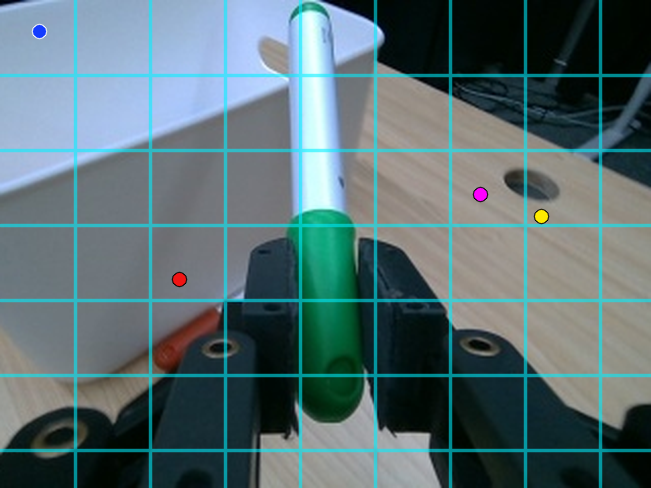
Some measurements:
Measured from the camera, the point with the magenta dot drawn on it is 16.1 inches away.
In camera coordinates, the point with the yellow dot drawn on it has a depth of 15.5 inches.
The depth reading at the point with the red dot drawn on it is 9.3 inches.
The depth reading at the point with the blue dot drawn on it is 10.5 inches.
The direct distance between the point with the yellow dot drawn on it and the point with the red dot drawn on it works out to 12.2 inches.
